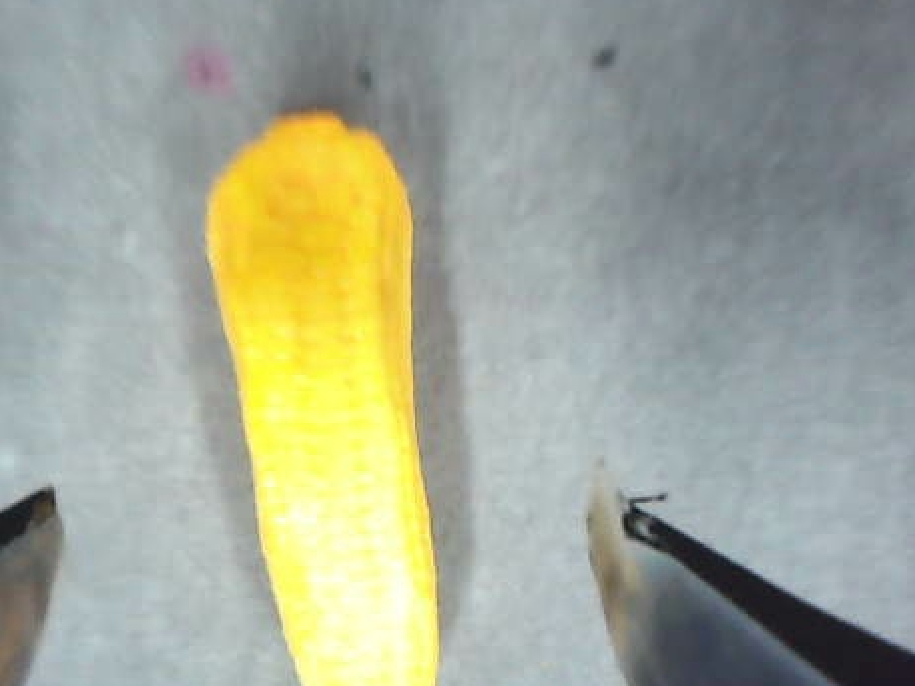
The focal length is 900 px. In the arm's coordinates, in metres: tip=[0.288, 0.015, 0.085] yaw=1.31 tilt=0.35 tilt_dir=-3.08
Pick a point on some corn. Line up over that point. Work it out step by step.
Corn: at (321, 485)
Spot straight below the gripper: (354, 465)
Error right in the image ≈ -0.006 m
Error up in the image ≈ -0.005 m
Image right, in the arm's axes = (cos(yaw), sin(yaw)) = (cos(1.31), sin(1.31)) = (0.258, 0.966)
Image up, in the arm's axes = (-sin(yaw), cos(yaw)) = (-0.966, 0.258)
Move = error right · image right + error up · image up = -0.006 · (0.258, 0.966) + (-0.005) · (-0.966, 0.258) = (0.003, -0.007) m
Goal = tip + move = (0.288, 0.015) + (0.003, -0.007) = (0.291, 0.008) m
Length of the move = √(0.003² + (-0.007)²) = 0.008 m
Lined up to begin with (within 0.02 m)? 0.008 < 0.02, so yes
